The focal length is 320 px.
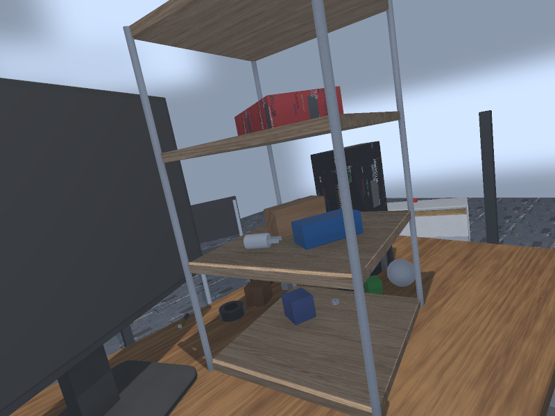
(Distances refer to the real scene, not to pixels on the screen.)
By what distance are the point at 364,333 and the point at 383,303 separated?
0.276 m

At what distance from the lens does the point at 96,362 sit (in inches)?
17.50

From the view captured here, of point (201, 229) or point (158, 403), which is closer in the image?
point (158, 403)

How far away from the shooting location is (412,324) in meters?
0.527

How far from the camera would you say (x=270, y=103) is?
365 mm

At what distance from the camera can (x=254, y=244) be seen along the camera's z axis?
1.607ft

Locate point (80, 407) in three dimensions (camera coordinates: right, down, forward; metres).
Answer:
(-0.256, 0.259, 0.418)

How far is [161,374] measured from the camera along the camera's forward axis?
513 mm

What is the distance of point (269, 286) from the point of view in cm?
72.2

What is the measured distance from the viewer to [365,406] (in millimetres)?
379

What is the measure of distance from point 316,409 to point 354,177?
0.435 metres

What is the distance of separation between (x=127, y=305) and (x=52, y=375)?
12.6 cm

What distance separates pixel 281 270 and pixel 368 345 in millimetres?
126

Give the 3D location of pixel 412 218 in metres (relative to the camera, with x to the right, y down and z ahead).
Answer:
(0.232, 0.017, 0.554)

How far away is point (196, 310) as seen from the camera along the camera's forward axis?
495 mm

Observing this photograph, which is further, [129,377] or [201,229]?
[201,229]

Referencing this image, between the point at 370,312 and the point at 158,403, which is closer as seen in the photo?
the point at 158,403
